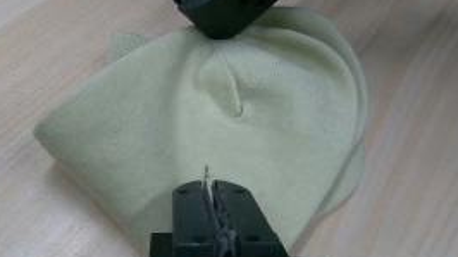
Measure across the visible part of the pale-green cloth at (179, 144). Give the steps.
True span ≈ 10.3 cm
Opposite edges: (61, 164), (365, 113)
Span in the image = sqrt((365 - 61)^2 + (164 - 113)^2) = 308 px
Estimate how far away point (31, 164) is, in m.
0.12
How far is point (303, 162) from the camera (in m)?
0.11
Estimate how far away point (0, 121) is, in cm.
12.9
